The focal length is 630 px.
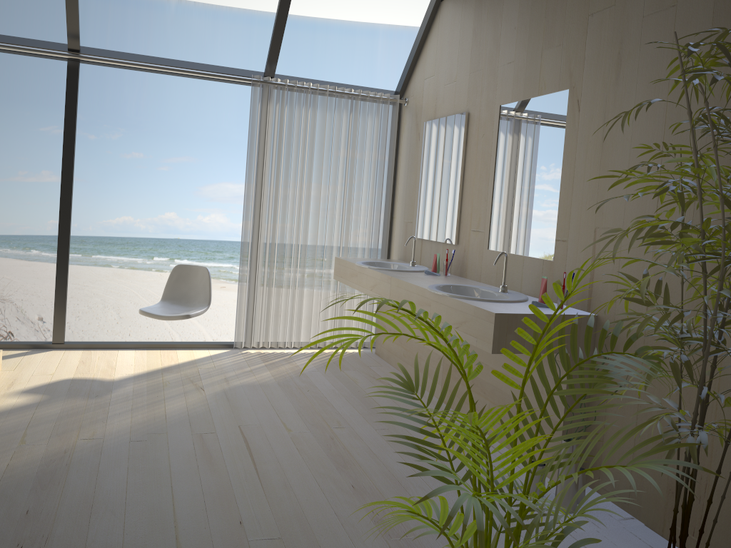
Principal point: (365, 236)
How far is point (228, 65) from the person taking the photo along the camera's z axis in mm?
14625

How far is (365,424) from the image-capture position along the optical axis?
344 cm

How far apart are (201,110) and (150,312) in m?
11.2

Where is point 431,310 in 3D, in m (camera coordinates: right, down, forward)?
(0.34, 0.39, 3.27)

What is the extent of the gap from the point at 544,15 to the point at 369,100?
188 cm

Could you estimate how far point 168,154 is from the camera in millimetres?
14425

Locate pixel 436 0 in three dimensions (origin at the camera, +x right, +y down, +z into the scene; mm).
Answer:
(517, -1717, 4601)

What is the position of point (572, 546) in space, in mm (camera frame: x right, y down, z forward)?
(461, 694, 1411)

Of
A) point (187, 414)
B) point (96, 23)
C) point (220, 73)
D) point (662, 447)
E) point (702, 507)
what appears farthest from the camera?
point (96, 23)

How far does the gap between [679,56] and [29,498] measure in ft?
8.58

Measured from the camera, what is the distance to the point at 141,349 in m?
4.68

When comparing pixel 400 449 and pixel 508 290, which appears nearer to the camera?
pixel 400 449

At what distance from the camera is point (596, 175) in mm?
2921

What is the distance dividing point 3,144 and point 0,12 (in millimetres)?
2655

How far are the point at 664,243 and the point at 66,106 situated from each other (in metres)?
4.10

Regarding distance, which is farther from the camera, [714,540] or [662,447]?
[714,540]

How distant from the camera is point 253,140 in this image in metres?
4.76

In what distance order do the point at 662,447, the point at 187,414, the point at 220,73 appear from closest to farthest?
the point at 662,447
the point at 187,414
the point at 220,73

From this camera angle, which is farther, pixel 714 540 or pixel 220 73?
pixel 220 73

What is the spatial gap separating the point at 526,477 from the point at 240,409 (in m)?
2.40

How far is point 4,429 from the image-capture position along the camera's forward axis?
9.84ft

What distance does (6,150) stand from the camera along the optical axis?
13.1 m

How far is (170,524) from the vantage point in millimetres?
2256
